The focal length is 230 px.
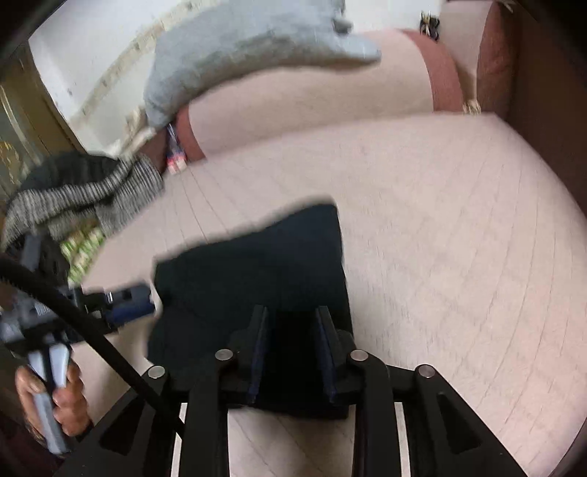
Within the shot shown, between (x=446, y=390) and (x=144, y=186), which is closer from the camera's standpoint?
(x=446, y=390)

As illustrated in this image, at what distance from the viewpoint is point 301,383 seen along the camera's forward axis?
0.14 metres

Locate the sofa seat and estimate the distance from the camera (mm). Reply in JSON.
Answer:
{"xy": [459, 220], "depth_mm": 207}

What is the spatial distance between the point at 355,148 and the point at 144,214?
526mm

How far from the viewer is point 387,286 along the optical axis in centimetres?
19.8

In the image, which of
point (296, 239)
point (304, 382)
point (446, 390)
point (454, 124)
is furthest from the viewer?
point (454, 124)

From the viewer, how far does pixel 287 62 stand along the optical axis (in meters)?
0.35

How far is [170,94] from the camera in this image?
0.43 m

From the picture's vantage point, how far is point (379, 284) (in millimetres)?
202

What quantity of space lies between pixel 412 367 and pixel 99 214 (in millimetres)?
753

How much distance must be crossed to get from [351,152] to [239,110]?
0.29 m

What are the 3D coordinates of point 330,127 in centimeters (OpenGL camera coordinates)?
(8.9, 26.9, -43.4)

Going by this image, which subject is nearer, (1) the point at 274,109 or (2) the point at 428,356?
(2) the point at 428,356

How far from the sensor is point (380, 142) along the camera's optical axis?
35.4 centimetres

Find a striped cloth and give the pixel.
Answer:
(84,200)

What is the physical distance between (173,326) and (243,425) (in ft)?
0.40

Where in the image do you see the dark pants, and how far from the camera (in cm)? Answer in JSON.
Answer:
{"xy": [257, 279], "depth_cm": 18.7}

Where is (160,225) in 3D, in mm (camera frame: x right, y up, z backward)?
(-276, 55, -424)

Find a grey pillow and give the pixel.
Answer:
(239, 48)

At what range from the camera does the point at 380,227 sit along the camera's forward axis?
0.24 metres

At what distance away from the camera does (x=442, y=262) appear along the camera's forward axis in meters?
0.19
